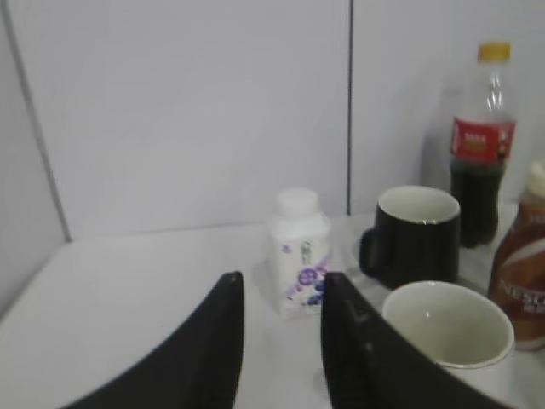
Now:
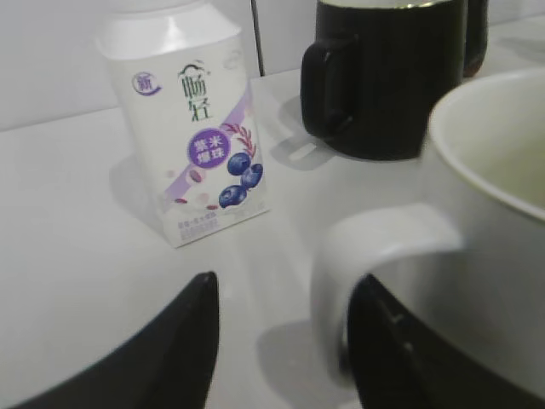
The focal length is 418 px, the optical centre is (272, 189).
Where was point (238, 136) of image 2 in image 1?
[322, 273]
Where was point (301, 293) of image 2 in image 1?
hidden
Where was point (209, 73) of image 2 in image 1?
[313, 246]
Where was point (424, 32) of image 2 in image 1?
[428, 234]
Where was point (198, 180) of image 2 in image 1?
[299, 290]
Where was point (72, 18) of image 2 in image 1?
[245, 174]
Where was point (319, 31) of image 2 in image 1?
[376, 220]
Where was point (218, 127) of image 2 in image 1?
[313, 268]
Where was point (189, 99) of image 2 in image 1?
[302, 255]
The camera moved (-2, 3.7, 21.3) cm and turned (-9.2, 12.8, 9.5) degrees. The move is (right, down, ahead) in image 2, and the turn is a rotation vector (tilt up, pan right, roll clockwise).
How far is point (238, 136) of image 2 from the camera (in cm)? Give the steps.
In image 1: (322, 273)
Lens distortion: small
With the camera's turn undone = (322, 273) rotated by (9.2, -12.8, -9.5) degrees = (236, 203)
Disparity in y = 203 - 136 = 67 px
Pixels from centre = 203 - 189 = 14 px
Depth = (focal length * move down - pixels from centre * move ahead) / disparity = (418 * 3.7 - 14 * 21.3) / 67 = (1546.6 - 298.2) / 67 = 1248.4 / 67 = 18.6 cm
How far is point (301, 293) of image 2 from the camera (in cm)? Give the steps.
In image 1: hidden, so can't triangulate
Estimated depth ≈ 17.3 cm
